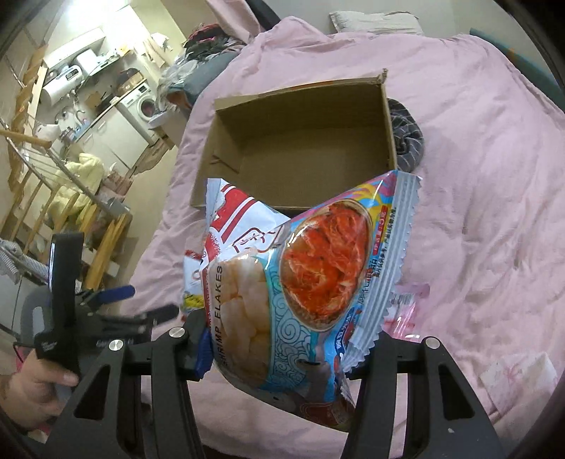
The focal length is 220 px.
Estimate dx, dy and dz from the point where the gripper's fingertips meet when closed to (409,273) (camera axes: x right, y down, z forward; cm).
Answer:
(17.0, 1.3, 10.4)

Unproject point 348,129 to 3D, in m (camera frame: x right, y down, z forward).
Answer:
(0.130, -0.184, 0.330)

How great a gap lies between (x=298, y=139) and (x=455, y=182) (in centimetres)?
29.3

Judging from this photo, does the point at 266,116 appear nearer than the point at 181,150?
Yes

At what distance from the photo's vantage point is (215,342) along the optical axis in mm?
82

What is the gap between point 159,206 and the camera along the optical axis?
4.882ft

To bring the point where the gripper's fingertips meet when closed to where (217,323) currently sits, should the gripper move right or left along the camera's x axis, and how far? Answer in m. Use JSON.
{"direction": "left", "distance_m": 0.023}

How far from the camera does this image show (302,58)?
0.703 m

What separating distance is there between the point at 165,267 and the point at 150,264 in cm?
4.0

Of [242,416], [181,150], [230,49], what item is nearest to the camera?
[242,416]

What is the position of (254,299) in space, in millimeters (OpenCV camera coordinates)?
(-7, 22, 71)

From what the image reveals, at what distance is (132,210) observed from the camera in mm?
1654

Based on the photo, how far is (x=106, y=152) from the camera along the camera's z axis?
5.852 ft

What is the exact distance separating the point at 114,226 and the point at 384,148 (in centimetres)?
165.6

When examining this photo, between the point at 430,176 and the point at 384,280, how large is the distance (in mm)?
331

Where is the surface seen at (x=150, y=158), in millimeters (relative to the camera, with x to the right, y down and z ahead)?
(-1426, -881, 2121)

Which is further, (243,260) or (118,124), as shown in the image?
(118,124)

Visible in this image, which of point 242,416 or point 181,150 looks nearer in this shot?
point 242,416

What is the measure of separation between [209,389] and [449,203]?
438 millimetres

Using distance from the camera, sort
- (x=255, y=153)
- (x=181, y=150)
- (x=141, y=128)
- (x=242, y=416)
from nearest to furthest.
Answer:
1. (x=242, y=416)
2. (x=255, y=153)
3. (x=181, y=150)
4. (x=141, y=128)

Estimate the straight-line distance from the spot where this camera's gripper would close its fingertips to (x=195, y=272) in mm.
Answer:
181

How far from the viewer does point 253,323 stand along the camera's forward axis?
71 millimetres

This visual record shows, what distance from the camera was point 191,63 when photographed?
2.356 feet

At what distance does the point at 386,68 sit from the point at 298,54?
42.6cm

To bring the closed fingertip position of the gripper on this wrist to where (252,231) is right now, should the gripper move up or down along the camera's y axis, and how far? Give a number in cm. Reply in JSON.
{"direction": "up", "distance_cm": 3.8}

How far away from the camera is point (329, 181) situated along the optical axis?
335mm

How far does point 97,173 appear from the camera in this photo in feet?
5.152
